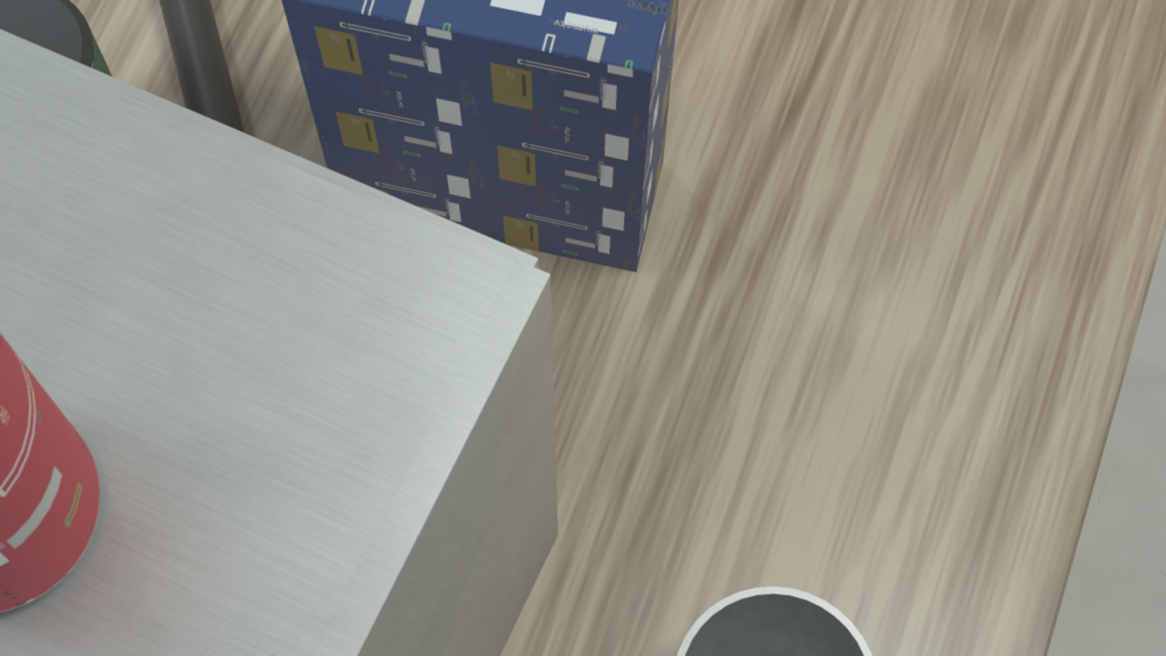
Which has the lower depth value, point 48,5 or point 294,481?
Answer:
Point 294,481.
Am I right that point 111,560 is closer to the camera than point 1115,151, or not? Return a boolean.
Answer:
True
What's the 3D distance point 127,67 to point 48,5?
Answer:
11.4cm.
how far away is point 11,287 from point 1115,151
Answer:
57.7cm.
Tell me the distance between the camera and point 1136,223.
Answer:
93.8cm.
